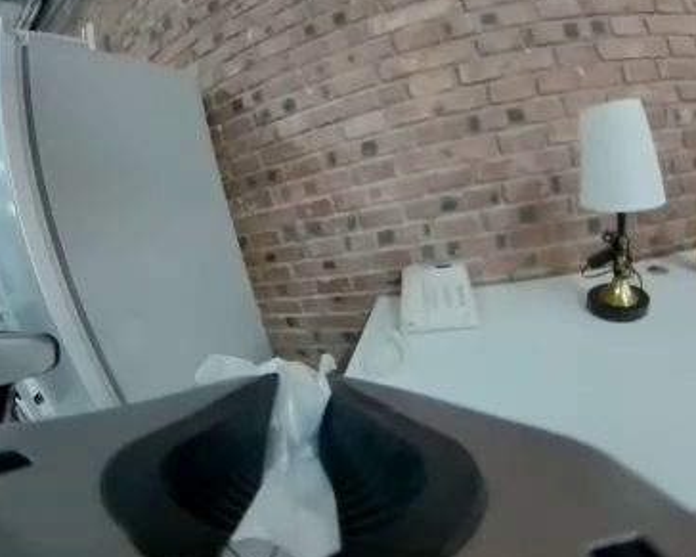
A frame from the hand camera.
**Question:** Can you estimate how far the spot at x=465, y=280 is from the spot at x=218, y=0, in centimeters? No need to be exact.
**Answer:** 109

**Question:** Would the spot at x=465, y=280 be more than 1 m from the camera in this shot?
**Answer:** No

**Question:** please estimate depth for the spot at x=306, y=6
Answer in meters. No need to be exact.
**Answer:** 0.56

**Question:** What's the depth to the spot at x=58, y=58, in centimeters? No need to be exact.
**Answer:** 27

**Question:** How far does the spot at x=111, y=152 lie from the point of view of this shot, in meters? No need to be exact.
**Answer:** 0.42

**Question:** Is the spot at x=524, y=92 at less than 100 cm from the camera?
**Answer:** Yes

